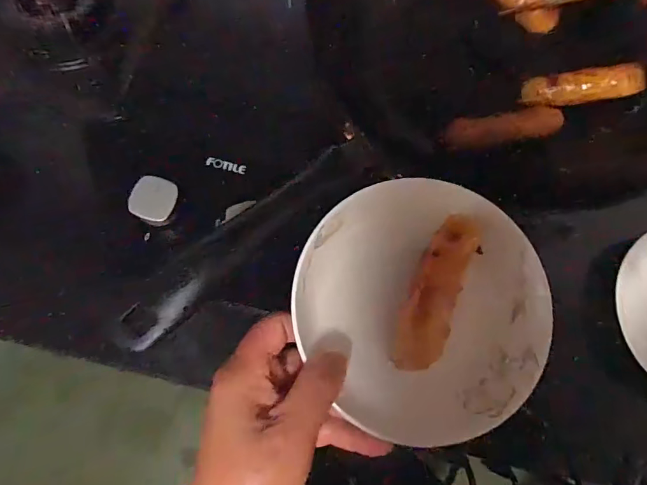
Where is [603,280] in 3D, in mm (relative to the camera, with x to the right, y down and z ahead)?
(266, 36, 431)

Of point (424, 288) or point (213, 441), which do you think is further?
point (424, 288)

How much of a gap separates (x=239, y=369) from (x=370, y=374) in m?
0.088

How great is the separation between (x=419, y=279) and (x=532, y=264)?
71 millimetres

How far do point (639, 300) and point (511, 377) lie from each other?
0.252 meters

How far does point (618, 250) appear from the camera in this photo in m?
0.433

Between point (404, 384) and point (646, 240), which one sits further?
point (646, 240)

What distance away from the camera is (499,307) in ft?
0.922

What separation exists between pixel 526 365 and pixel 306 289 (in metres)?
0.137

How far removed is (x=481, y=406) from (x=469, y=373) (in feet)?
0.067

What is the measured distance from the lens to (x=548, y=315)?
27.1 cm

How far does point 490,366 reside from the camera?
27.4cm

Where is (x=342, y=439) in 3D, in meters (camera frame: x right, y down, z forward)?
(0.011, 0.113, 0.261)

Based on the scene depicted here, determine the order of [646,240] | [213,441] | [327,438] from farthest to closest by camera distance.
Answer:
[646,240] → [327,438] → [213,441]

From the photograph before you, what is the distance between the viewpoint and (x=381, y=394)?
10.97 inches

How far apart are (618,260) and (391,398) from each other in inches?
11.67

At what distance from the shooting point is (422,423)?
0.272 meters

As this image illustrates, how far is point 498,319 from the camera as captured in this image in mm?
280

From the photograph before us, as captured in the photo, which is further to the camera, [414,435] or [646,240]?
[646,240]

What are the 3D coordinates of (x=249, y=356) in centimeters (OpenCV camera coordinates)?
(-3.9, 6.0, 23.9)

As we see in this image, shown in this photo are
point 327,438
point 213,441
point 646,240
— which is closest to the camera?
point 213,441

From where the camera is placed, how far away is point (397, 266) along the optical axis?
0.944ft

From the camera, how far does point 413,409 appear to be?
27.6 cm
